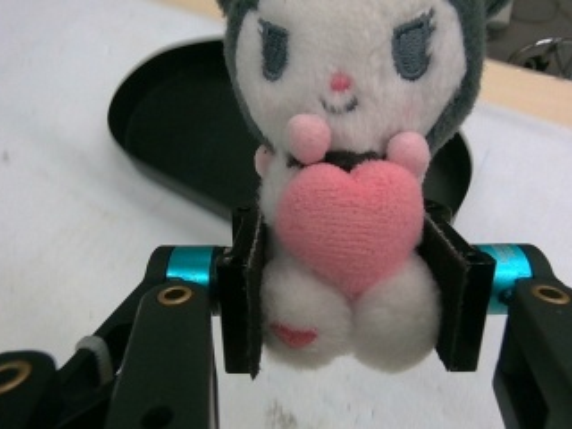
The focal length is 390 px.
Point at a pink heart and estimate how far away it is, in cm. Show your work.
Location: (347, 226)
Endpoints: (297, 173), (409, 257)
Apparent size = sqrt((409 - 297)**2 + (257 - 173)**2) = 140 px
Real size ~ 2.9 cm
Distance = focal length * real size / apparent size = 390 * 2.9 / 140 = 8.1 cm
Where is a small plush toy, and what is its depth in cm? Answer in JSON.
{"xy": [356, 70], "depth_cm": 7.4}
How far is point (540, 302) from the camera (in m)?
0.066
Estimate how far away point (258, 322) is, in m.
0.081
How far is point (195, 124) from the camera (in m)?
0.345
